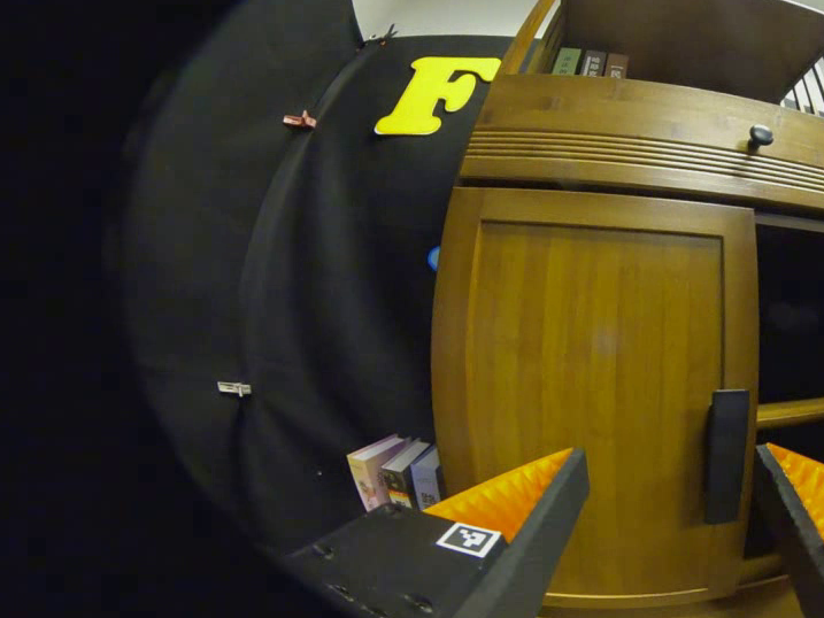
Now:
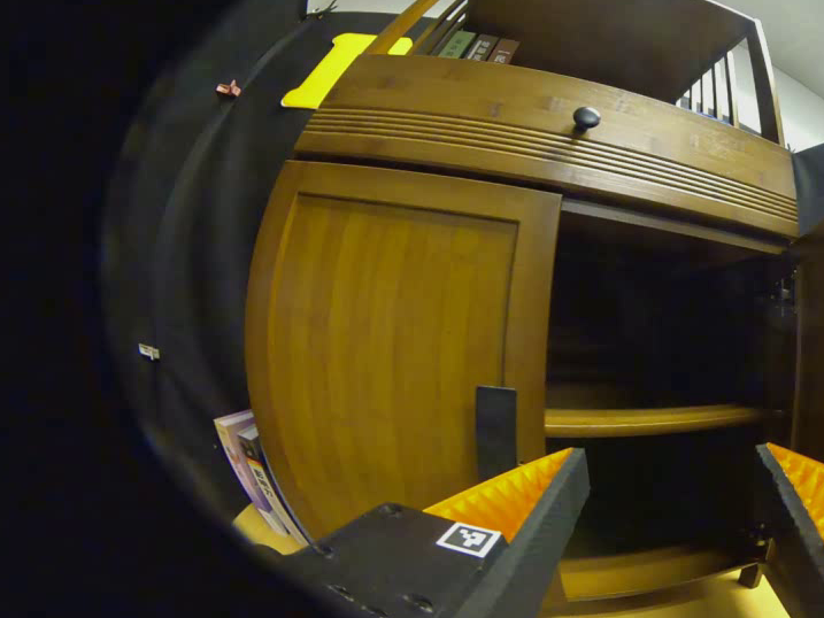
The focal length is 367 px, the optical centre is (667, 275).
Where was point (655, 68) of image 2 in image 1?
[758, 73]
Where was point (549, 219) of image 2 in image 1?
[748, 233]
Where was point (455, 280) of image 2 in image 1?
[674, 295]
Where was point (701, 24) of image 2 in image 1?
[797, 28]
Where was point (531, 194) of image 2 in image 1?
[727, 210]
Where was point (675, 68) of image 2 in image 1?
[780, 72]
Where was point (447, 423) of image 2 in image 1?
[669, 429]
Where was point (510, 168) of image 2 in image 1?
[701, 186]
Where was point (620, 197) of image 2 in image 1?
[802, 207]
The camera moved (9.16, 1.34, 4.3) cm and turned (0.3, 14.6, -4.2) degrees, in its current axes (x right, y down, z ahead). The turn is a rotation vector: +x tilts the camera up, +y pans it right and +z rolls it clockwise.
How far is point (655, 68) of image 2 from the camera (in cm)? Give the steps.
Same point in image 1: (758, 73)
Lens distortion: too large to triangulate
Depth ≈ 73.3 cm
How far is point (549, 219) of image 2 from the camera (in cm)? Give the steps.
Same point in image 1: (748, 233)
Lens distortion: too large to triangulate
Depth ≈ 29.3 cm
